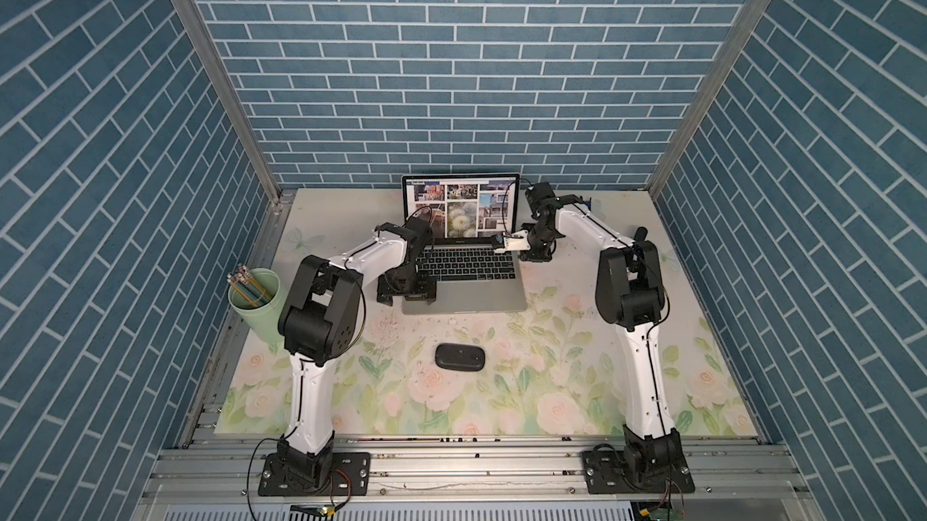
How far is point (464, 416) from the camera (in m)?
0.822
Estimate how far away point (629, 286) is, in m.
0.638
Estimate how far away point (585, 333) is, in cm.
94.4
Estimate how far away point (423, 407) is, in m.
0.833
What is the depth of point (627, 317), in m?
0.647
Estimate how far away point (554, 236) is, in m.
0.908
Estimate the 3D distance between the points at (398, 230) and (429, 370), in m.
0.337
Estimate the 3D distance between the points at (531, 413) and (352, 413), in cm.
37.3
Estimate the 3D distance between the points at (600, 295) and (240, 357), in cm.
78.4
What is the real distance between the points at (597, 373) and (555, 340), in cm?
11.1
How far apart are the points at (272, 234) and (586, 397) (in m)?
0.933
